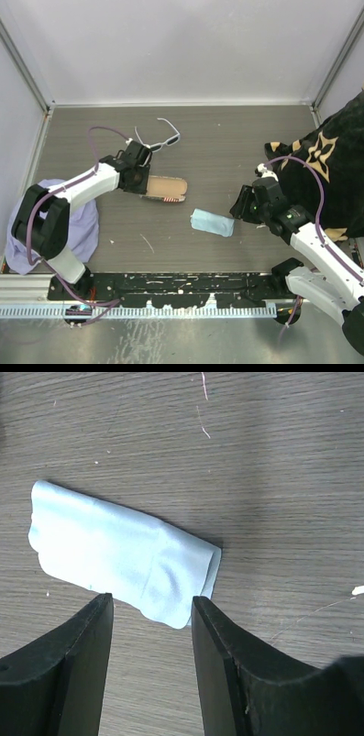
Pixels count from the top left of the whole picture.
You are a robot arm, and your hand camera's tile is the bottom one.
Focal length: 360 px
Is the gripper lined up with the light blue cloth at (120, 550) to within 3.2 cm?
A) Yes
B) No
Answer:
B)
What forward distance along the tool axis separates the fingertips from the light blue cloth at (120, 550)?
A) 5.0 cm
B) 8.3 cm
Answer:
B)
